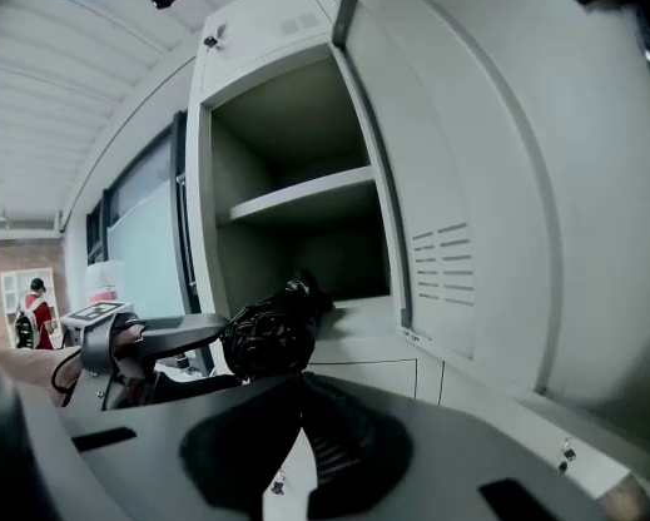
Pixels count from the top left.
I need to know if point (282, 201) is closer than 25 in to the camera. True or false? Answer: True.
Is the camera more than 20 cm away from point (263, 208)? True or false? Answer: True.
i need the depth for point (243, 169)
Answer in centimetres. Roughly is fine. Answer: 38 cm or so.
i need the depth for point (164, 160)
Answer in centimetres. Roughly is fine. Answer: Depth: 126 cm.
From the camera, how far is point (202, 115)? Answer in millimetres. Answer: It's 252 mm away.
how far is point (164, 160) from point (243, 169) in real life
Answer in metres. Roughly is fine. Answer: Close to 1.67 m.
